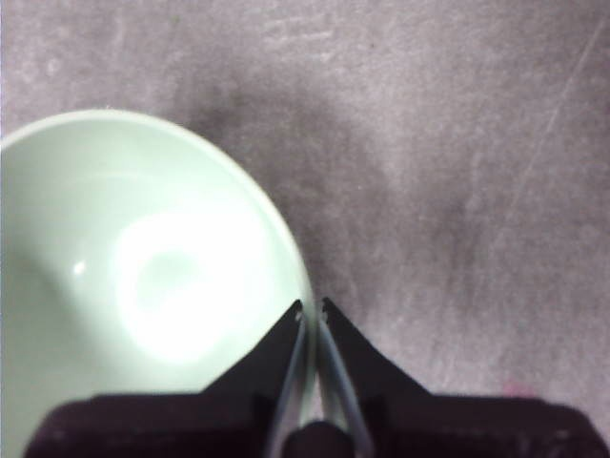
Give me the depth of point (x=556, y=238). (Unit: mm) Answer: Looks like 151mm.
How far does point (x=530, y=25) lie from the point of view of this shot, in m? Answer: 0.161m, roughly.
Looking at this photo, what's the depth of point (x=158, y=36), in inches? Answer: Looks like 8.5in.
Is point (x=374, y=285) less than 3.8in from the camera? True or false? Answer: false
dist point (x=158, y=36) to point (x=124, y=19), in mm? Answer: Around 27mm.
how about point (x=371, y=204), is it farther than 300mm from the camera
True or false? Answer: false
